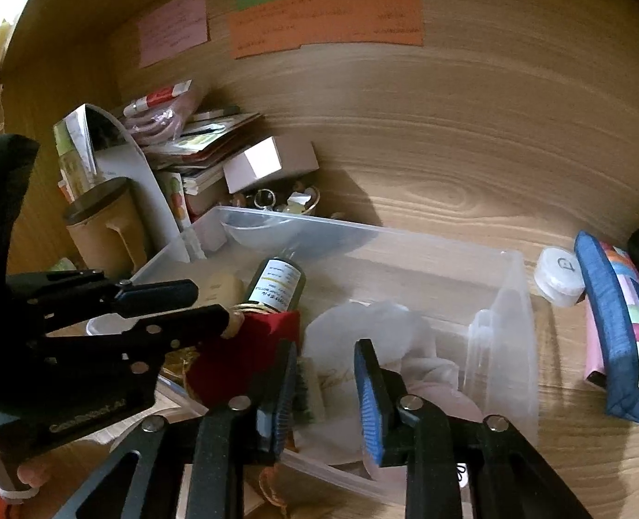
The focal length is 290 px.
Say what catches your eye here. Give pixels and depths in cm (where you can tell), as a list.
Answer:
- red pouch [257,341]: 16.3 cm
- white round tin [559,276]: 20.5 cm
- tan mug [104,230]: 22.8 cm
- blue pouch [624,337]
- white translucent bag [373,332]
- dark green bottle [276,283]: 20.3 cm

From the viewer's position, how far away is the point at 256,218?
0.781 feet

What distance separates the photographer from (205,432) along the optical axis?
0.058 metres

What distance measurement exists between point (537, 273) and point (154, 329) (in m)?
0.322

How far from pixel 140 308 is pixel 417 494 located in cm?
15.3

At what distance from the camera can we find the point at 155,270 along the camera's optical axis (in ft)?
0.638

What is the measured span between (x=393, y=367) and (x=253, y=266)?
19.0 cm

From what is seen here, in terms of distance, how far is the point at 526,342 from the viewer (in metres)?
0.109

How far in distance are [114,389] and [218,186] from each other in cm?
24.6

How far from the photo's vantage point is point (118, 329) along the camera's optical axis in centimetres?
16.1

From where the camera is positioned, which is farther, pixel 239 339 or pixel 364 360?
pixel 239 339

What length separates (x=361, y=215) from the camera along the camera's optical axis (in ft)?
1.052

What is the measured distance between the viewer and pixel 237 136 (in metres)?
0.283

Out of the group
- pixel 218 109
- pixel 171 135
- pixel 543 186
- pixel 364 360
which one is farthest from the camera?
pixel 218 109

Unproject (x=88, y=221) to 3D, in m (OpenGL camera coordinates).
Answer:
(-0.227, 0.042, -0.213)

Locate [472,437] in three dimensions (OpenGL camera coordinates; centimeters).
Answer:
(4.2, -4.8, -5.9)

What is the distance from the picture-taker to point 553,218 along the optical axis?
0.221 meters

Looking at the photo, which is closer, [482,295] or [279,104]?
[482,295]
